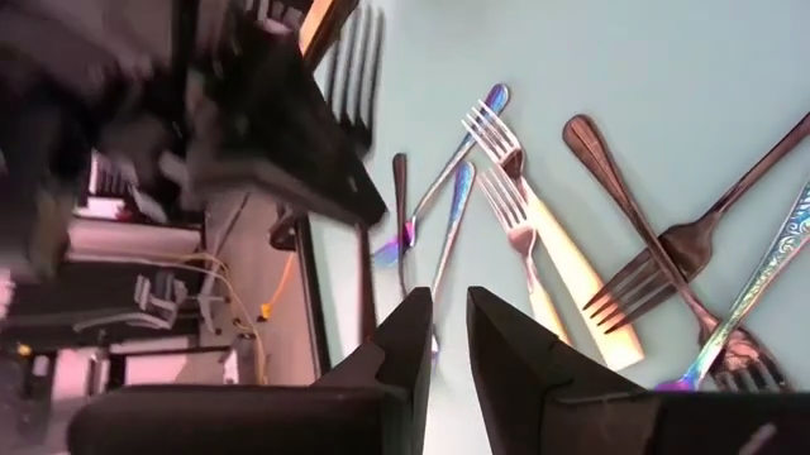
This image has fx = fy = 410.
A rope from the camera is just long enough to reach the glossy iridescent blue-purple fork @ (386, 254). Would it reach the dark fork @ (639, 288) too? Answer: yes
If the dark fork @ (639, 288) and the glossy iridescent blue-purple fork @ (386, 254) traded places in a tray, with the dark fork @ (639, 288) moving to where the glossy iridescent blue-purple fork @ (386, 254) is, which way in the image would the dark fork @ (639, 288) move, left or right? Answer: left
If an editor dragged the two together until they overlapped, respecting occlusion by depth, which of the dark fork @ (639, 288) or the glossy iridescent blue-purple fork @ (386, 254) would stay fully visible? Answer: the dark fork
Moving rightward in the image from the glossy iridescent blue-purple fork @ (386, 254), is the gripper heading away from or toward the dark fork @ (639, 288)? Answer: toward
